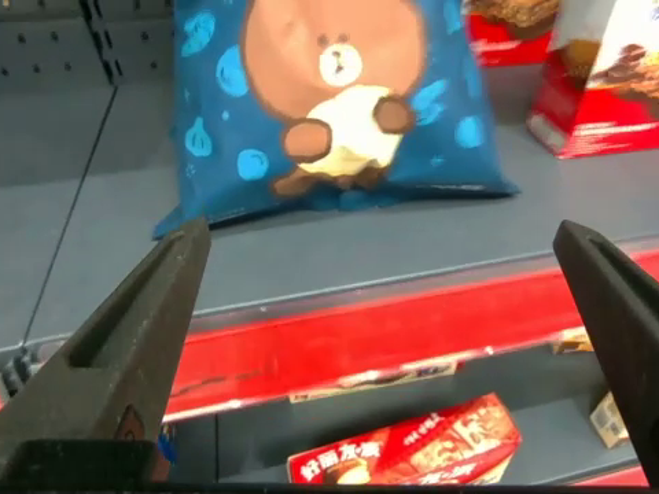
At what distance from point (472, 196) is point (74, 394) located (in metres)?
0.24

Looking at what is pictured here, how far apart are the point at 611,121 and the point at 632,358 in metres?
0.27

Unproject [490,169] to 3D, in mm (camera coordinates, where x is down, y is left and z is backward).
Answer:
(-43, -91, -246)

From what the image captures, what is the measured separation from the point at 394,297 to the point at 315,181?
0.07 meters

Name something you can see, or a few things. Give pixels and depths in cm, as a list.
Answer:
- blue bag (327, 102): 22.2 cm

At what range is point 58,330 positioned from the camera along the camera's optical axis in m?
0.21

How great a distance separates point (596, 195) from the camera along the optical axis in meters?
0.27

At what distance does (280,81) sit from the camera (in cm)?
21.9

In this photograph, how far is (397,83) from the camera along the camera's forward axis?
8.70 inches

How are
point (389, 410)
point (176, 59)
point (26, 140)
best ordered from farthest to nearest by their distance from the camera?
point (389, 410) → point (26, 140) → point (176, 59)

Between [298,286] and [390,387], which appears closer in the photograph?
[298,286]

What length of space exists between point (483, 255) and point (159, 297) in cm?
18.4

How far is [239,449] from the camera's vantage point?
608mm

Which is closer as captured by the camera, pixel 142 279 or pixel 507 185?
pixel 142 279

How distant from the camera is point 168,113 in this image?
379mm

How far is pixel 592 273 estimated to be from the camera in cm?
9.9

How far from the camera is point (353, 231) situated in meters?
0.26

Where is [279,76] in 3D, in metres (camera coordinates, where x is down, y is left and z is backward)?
(-0.083, 0.024, -0.219)
